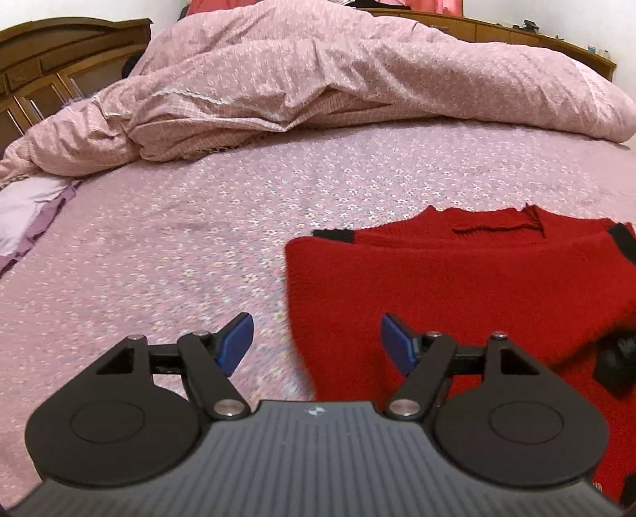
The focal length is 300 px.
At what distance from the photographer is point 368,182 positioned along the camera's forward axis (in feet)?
1.24

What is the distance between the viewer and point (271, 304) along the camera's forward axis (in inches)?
9.53

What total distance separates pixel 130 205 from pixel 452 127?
22.97 inches

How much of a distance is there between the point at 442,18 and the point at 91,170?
234.0cm

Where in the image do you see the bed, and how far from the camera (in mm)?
(198, 239), 320 mm

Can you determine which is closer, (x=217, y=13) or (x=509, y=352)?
(x=509, y=352)

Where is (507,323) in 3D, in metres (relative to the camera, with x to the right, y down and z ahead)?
(0.128, 0.050, 0.169)

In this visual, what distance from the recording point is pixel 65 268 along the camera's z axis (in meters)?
0.30

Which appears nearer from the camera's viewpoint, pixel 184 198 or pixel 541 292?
pixel 541 292

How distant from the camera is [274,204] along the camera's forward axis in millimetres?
360

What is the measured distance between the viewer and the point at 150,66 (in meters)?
0.78

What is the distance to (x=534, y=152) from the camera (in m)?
0.41

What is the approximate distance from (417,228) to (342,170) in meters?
0.16

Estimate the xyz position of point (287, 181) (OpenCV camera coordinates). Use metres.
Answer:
(-0.042, -0.092, 0.395)

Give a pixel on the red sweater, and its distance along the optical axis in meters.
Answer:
[456,278], 0.206 meters

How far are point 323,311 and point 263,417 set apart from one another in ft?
0.46

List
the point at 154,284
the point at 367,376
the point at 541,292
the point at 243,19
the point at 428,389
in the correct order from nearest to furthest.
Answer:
the point at 428,389 → the point at 367,376 → the point at 541,292 → the point at 154,284 → the point at 243,19

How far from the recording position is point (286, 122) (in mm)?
487

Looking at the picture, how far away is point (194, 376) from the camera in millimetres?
71
